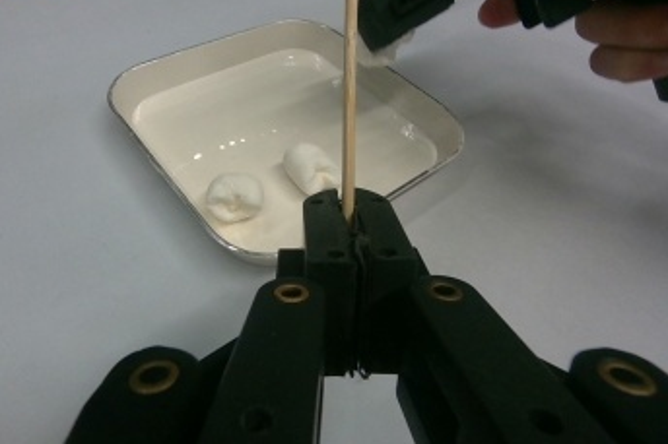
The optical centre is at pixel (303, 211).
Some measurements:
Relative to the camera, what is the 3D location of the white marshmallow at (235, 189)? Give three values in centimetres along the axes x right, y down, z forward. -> [-2.9, -1.0, 18.5]
